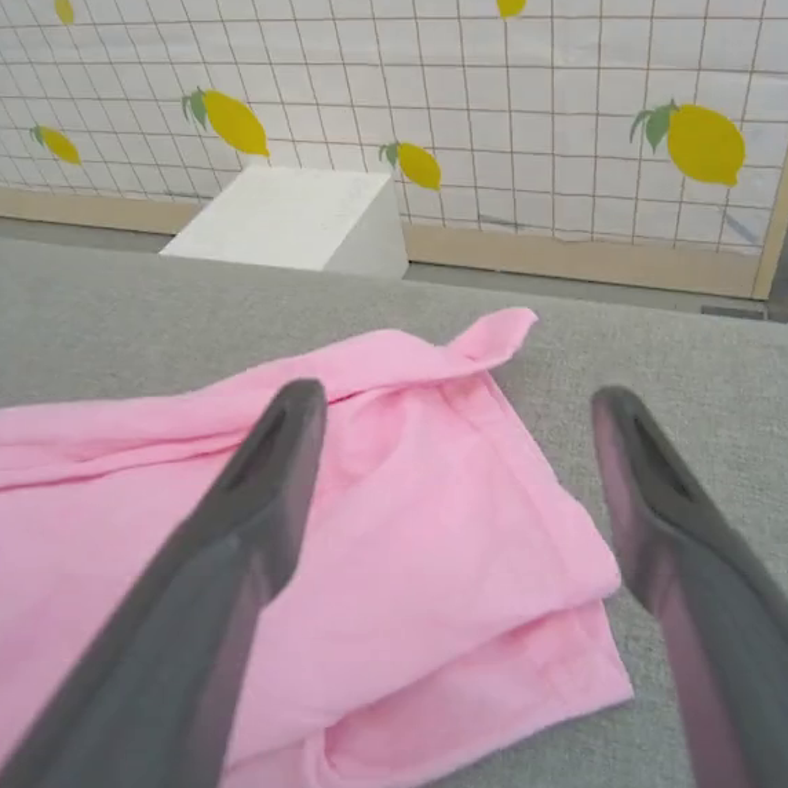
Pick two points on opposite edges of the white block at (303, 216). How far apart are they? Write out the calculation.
Actual span ≈ 25.7 cm
Edge pixels: (203, 209), (401, 223)
Span in pixels = √((401 − 203)² + (223 − 209)²) = 198 px
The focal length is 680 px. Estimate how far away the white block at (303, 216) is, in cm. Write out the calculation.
Depth = focal length × actual span / span in pixels = 680 × 25.7 / 198 = 88.3 cm
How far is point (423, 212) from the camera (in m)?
0.914
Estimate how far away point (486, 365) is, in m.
0.262
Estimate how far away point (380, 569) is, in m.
0.202
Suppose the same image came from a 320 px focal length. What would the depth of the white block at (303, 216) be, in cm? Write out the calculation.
Depth = focal length × actual span / span in pixels = 320 × 25.7 / 198 = 41.5 cm
